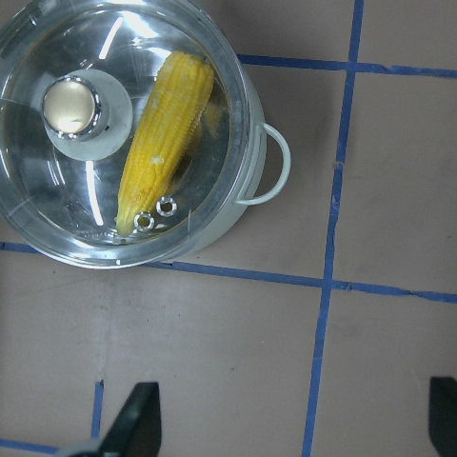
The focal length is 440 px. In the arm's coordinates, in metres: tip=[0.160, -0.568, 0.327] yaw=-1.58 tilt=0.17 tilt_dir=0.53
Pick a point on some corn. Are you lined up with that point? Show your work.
Corn: at (179, 95)
Spot straight below the gripper: (298, 290)
Error right in the image ≈ -0.100 m
Error up in the image ≈ 0.186 m
Image right, in the arm's axes = (cos(yaw), sin(yaw)) = (cos(-1.58), sin(-1.58)) = (-0.009, -1.000)
Image up, in the arm's axes = (-sin(yaw), cos(yaw)) = (1.000, -0.009)
Move = error right · image right + error up · image up = -0.100 · (-0.009, -1.000) + 0.186 · (1.000, -0.009) = (0.187, 0.098) m
New position = tip + move = (0.160, -0.568) + (0.187, 0.098) = (0.347, -0.470) m
Length of the move = √(0.187² + 0.098²) = 0.211 m
Lined up (within 0.02 m)? 0.211 ≥ 0.02, so no
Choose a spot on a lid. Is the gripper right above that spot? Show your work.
Lid: at (42, 109)
Spot straight below the gripper: (298, 290)
Error right in the image ≈ -0.171 m
Error up in the image ≈ 0.149 m
Image right, in the arm's axes = (cos(yaw), sin(yaw)) = (cos(-1.58), sin(-1.58)) = (-0.009, -1.000)
Image up, in the arm's axes = (-sin(yaw), cos(yaw)) = (1.000, -0.009)
Move = error right · image right + error up · image up = -0.171 · (-0.009, -1.000) + 0.149 · (1.000, -0.009) = (0.151, 0.170) m
New position = tip + move = (0.160, -0.568) + (0.151, 0.170) = (0.311, -0.398) m
Length of the move = √(0.151² + 0.170²) = 0.227 m
Lined up (within 0.02 m)? 0.227 ≥ 0.02, so no
